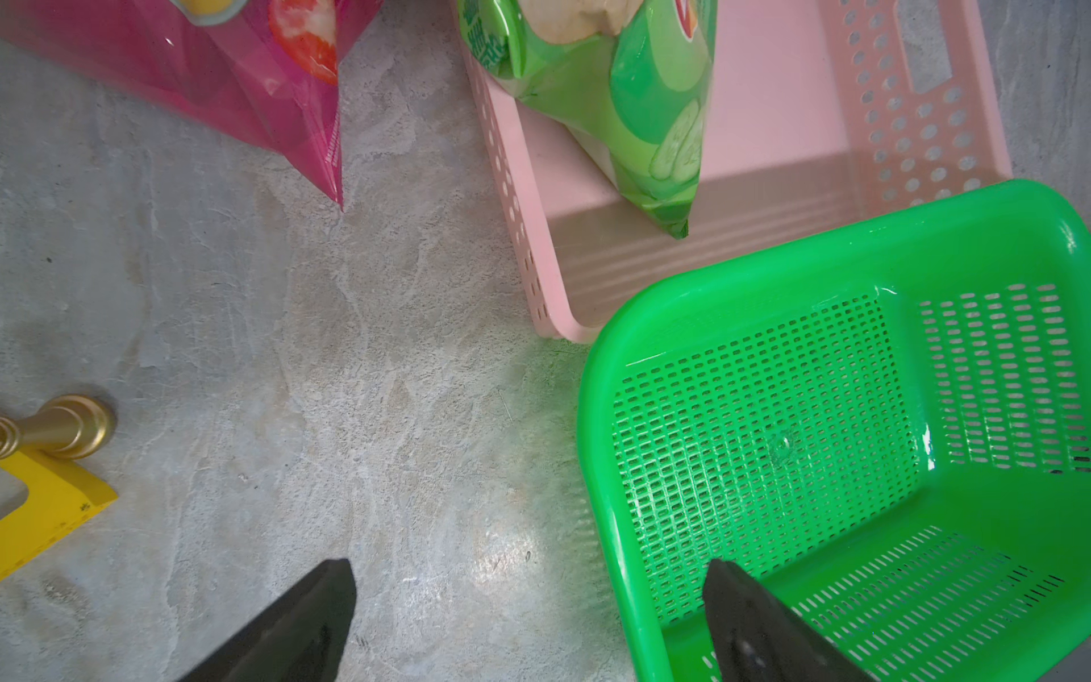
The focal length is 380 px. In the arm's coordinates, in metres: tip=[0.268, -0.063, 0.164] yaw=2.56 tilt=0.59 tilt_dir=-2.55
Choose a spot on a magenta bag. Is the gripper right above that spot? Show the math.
Magenta bag: pixel (236, 62)
Where the gripper would land: (473, 456)
Gap right in the picture ≈ -0.096 m
Gap up in the picture ≈ 0.156 m
Picture right, in the arm's axes = (cos(yaw), sin(yaw)) = (cos(2.56), sin(2.56)) = (-0.836, 0.549)
Picture up, in the arm's axes = (-sin(yaw), cos(yaw)) = (-0.549, -0.836)
Move = gap right × picture right + gap up × picture up = -0.096 × (-0.836, 0.549) + 0.156 × (-0.549, -0.836) = (-0.005, -0.183) m
Target = tip + move = (0.268, -0.063) + (-0.005, -0.183) = (0.263, -0.246) m
Distance to move = √((-0.005)² + (-0.183)²) = 0.183 m
Lined up (within 0.02 m)? 0.183 ≥ 0.02, so no
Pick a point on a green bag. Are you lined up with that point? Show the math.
Green bag: pixel (608, 65)
Where the gripper would land: (473, 456)
Gap right in the picture ≈ 0.035 m
Gap up in the picture ≈ 0.150 m
Picture right, in the arm's axes = (cos(yaw), sin(yaw)) = (cos(2.56), sin(2.56)) = (-0.836, 0.549)
Picture up, in the arm's axes = (-sin(yaw), cos(yaw)) = (-0.549, -0.836)
Move = gap right × picture right + gap up × picture up = 0.035 × (-0.836, 0.549) + 0.150 × (-0.549, -0.836) = (-0.112, -0.106) m
Target = tip + move = (0.268, -0.063) + (-0.112, -0.106) = (0.156, -0.169) m
Distance to move = √((-0.112)² + (-0.106)²) = 0.154 m
Lined up (within 0.02 m)? 0.154 ≥ 0.02, so no
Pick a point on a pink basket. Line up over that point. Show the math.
Pink basket: pixel (831, 148)
Where the gripper would land: (473, 456)
Gap right in the picture ≈ 0.298 m
Gap up in the picture ≈ 0.226 m
Picture right, in the arm's axes = (cos(yaw), sin(yaw)) = (cos(2.56), sin(2.56)) = (-0.836, 0.549)
Picture up, in the arm's axes = (-sin(yaw), cos(yaw)) = (-0.549, -0.836)
Move = gap right × picture right + gap up × picture up = 0.298 × (-0.836, 0.549) + 0.226 × (-0.549, -0.836) = (-0.373, -0.025) m
Target = tip + move = (0.268, -0.063) + (-0.373, -0.025) = (-0.105, -0.088) m
Distance to move = √((-0.373)² + (-0.025)²) = 0.374 m
Lined up before the move (within 0.02 m)? 0.374 ≥ 0.02, so no
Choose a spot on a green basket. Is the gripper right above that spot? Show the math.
Green basket: pixel (835, 415)
Where the gripper would land: (473, 456)
Gap right in the picture ≈ 0.287 m
Gap up in the picture ≈ 0.016 m
Picture right, in the arm's axes = (cos(yaw), sin(yaw)) = (cos(2.56), sin(2.56)) = (-0.836, 0.549)
Picture up, in the arm's axes = (-sin(yaw), cos(yaw)) = (-0.549, -0.836)
Move = gap right × picture right + gap up × picture up = 0.287 × (-0.836, 0.549) + 0.016 × (-0.549, -0.836) = (-0.249, 0.144) m
Target = tip + move = (0.268, -0.063) + (-0.249, 0.144) = (0.019, 0.081) m
Distance to move = √((-0.249)² + 0.144²) = 0.288 m
Lined up (within 0.02 m)? 0.288 ≥ 0.02, so no
